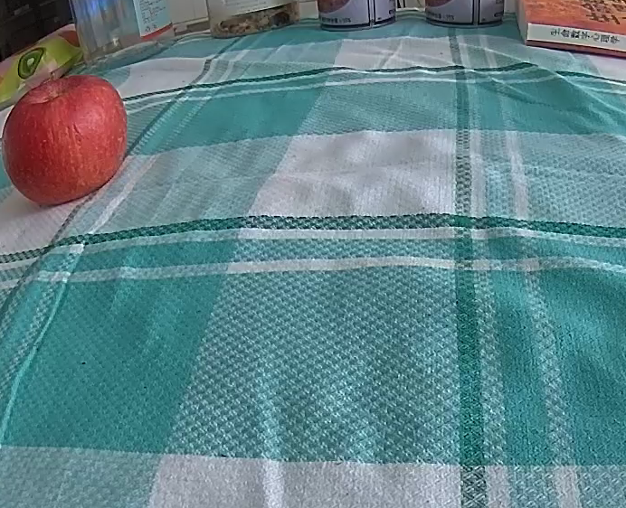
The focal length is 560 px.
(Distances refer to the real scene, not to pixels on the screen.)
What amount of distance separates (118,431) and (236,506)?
45mm

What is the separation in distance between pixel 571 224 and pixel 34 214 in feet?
0.81

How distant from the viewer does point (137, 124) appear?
1.084 feet

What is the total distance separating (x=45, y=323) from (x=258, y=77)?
0.22 meters

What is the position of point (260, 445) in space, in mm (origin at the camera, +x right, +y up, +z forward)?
(-14, -46, 131)

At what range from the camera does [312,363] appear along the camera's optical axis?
5.90 inches

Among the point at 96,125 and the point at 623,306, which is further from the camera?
the point at 96,125

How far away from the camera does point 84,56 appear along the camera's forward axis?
499mm

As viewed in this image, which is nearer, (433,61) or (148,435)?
(148,435)

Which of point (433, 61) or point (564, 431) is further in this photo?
point (433, 61)

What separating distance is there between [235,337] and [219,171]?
11.0 cm

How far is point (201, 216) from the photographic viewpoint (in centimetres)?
22.2

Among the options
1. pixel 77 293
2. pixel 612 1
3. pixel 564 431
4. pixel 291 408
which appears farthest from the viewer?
pixel 612 1

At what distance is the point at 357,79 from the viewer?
1.065 feet

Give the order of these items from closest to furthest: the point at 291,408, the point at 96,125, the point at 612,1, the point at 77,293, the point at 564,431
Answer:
1. the point at 564,431
2. the point at 291,408
3. the point at 77,293
4. the point at 96,125
5. the point at 612,1

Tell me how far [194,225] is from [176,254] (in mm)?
18

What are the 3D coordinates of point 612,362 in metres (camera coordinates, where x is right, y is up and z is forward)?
(0.080, -0.026, 0.131)

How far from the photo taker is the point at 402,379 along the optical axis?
0.14 m

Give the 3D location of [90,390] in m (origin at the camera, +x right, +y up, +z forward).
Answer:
(-0.069, -0.037, 0.158)

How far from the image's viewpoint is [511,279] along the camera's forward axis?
0.16 m

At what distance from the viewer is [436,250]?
17.9cm

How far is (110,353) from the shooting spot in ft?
0.55

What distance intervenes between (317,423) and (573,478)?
64 millimetres
